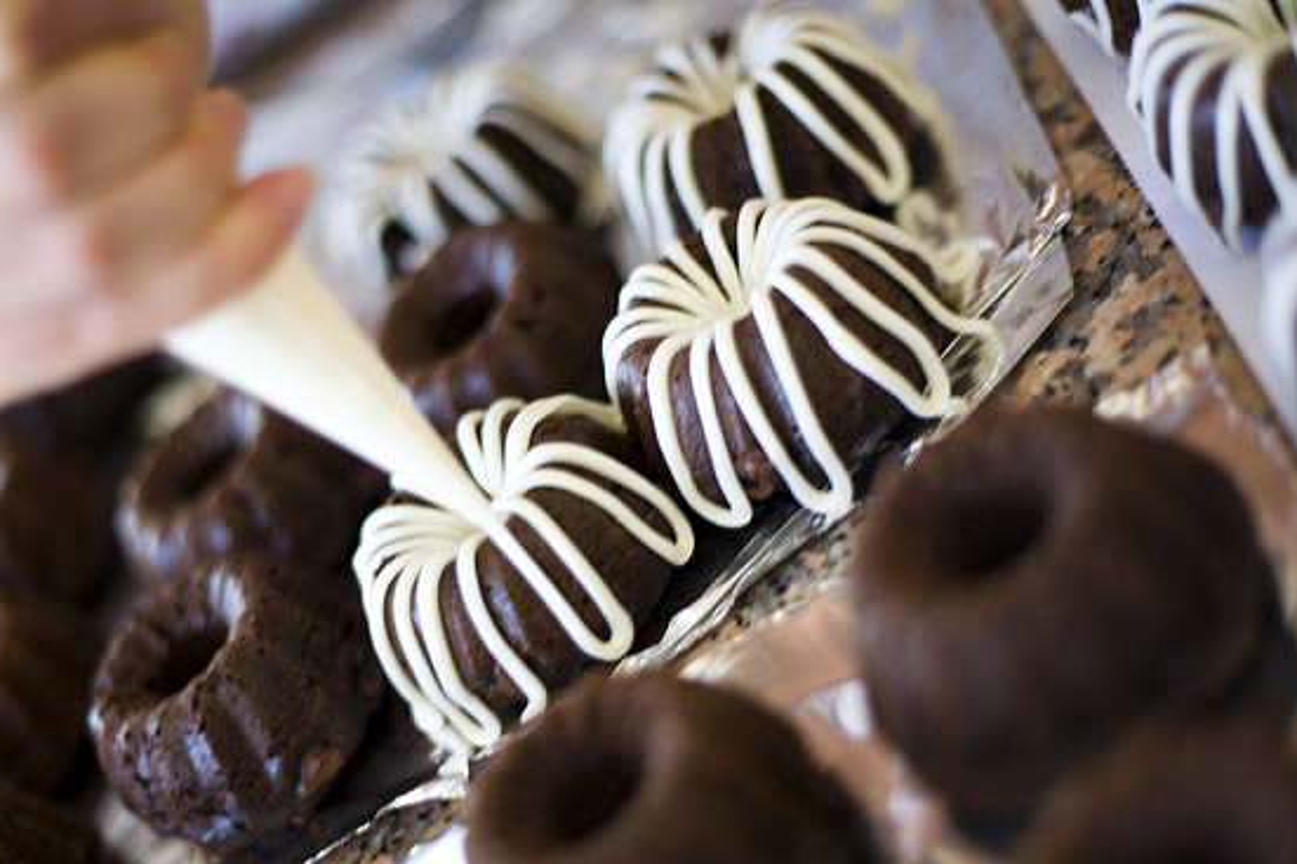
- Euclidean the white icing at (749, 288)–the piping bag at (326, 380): 13.6cm.
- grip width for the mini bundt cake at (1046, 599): 9.3cm.
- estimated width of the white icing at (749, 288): 9.5cm.
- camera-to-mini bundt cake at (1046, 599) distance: 47.6cm.
